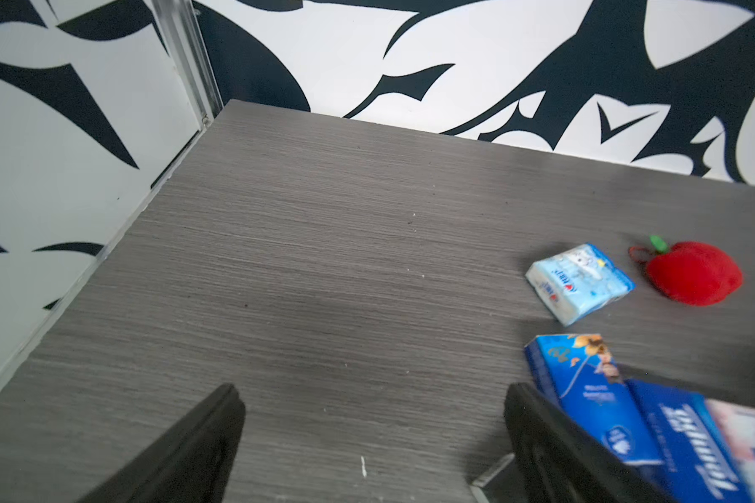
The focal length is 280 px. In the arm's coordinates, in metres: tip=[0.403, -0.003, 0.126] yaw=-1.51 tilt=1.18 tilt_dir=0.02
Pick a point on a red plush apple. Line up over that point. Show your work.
Red plush apple: at (693, 272)
Where the gripper would land: (351, 448)
Gap right in the image ≈ 0.309 m
Gap up in the image ≈ 0.122 m
Image right, in the arm's axes = (cos(yaw), sin(yaw)) = (cos(-1.51), sin(-1.51)) = (0.061, -0.998)
Image up, in the arm's axes = (-sin(yaw), cos(yaw)) = (0.998, 0.061)
Move = gap right × image right + gap up × image up = 0.309 × (0.061, -0.998) + 0.122 × (0.998, 0.061) = (0.141, -0.301) m
New position = tip + move = (0.403, -0.003) + (0.141, -0.301) = (0.544, -0.304) m
Length of the move = √(0.141² + (-0.301)²) = 0.332 m
Lined up to begin with (within 0.02 m)? 0.332 ≥ 0.02, so no
